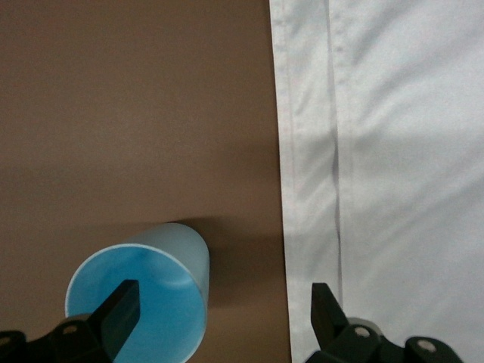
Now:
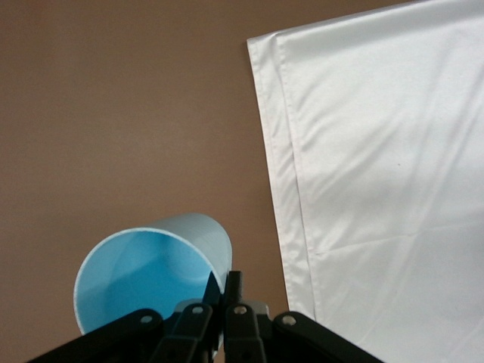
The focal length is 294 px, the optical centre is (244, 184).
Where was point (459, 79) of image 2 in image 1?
out of view
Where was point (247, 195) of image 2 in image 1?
[233, 231]
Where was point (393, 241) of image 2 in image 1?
out of view
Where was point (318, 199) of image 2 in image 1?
[377, 250]
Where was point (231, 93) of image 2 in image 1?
[215, 13]
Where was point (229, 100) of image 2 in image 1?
[211, 27]
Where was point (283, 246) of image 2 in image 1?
[296, 336]
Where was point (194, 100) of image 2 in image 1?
[137, 21]
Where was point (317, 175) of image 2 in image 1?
[380, 203]
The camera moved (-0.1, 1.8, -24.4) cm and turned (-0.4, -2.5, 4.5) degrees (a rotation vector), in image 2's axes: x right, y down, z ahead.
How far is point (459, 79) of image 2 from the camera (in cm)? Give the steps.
Same point in image 1: out of view, so can't triangulate
Estimated depth ≈ 43.2 cm
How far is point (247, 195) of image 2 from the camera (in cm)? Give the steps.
Same point in image 1: (233, 231)
Lens distortion: small
Without the rotation = (233, 231) rotated by (0.4, 2.5, -4.5) degrees = (249, 229)
Disparity in y = 229 − 195 = 34 px
Pixels from centre = 229 − 184 = 45 px
Depth = (focal length × move down − pixels from centre × move ahead) / disparity = (294 × 1.8 − 45 × (-24.4)) / 34 = (529.2 − (-1098)) / 34 = 1627.2 / 34 = 47.9 cm
